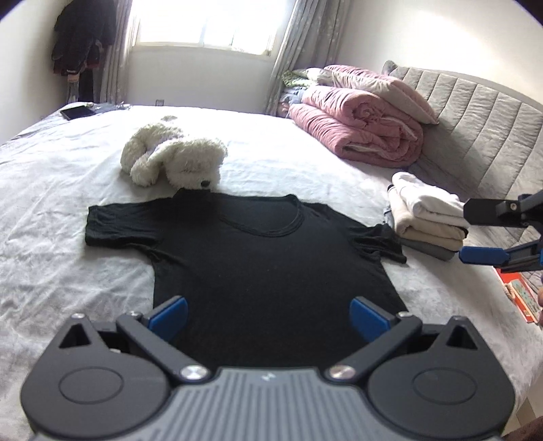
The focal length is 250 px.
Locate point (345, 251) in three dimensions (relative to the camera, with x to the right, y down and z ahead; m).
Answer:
(0.140, 0.022, 0.442)

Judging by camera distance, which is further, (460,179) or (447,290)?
(460,179)

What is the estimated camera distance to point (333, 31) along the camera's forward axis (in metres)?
1.833

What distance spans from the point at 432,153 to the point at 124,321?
1335 mm

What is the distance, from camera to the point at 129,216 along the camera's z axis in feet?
1.264

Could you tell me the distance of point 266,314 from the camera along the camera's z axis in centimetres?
29.7

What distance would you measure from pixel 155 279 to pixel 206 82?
237.5 cm

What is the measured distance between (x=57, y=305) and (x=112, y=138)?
70.0cm

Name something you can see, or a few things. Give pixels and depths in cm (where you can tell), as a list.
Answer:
- phone (76, 112): 96.5 cm
- rolled pink quilt (359, 125): 96.2 cm
- grey headboard (481, 112)
- white plush dog (173, 159): 45.6 cm
- black T-shirt (267, 265): 36.8 cm

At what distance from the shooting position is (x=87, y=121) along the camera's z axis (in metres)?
0.870

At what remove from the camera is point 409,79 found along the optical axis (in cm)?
116.8

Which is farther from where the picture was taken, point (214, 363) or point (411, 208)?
point (411, 208)

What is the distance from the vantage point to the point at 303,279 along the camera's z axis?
0.361 meters

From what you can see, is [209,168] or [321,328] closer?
[321,328]

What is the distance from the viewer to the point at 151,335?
76 mm

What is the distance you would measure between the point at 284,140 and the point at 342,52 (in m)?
1.865

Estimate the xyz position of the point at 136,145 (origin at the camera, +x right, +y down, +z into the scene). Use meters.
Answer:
(-0.309, -0.223, 0.515)

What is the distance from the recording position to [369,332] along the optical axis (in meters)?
0.113
